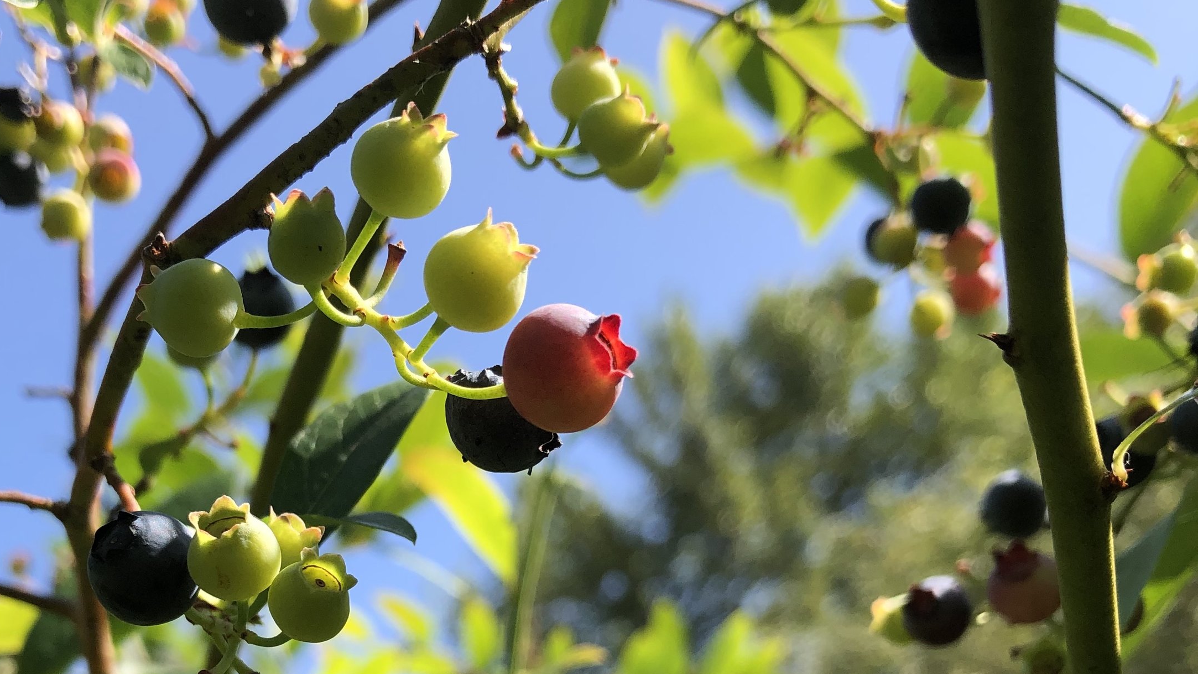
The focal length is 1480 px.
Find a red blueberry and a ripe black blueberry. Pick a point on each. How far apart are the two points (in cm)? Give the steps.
Red blueberry: at (565, 367), depth ≈ 13.5 cm
Ripe black blueberry: at (947, 9), depth ≈ 14.5 cm
Gap across the image ≈ 5.2 cm
Depth gap = 14.5 − 13.5 = 1.0 cm
Straight-line distance = √(gap across the image² + depth gap²) = √(5.2² + 1.0²) = 5.3 cm
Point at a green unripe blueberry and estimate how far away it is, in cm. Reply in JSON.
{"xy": [478, 275], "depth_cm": 13.7}
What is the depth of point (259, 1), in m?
0.195
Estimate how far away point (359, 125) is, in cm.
13.3
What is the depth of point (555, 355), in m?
0.135
